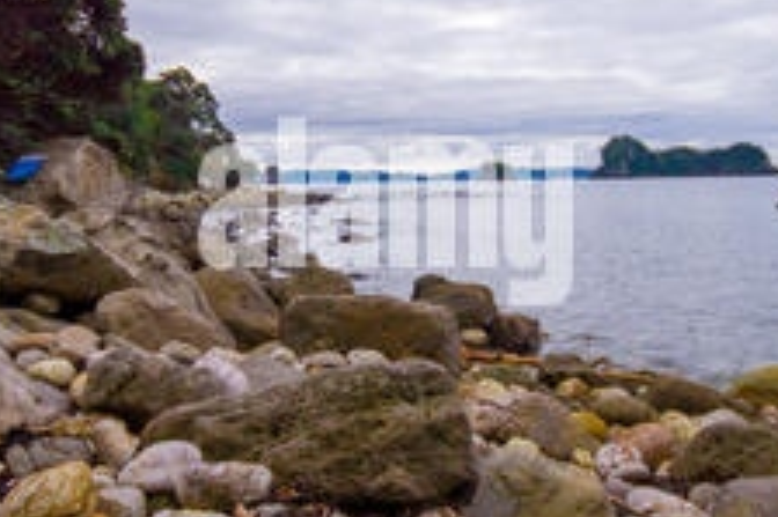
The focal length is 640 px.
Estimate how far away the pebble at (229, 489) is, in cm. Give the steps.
Endpoints: (176, 486), (272, 486)
Physical size ~ 35.3 cm
Size in pixels = 272 - 176 = 96 px
Depth = focal length * physical size / size in pixels = 640 * 35.3 / 96 = 235.3 cm
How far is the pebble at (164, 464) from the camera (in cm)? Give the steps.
Endpoints: (124, 464), (201, 464)
Physical size ~ 29.4 cm
Size in pixels = 201 - 124 = 77 px
Depth = focal length * physical size / size in pixels = 640 * 29.4 / 77 = 244.4 cm
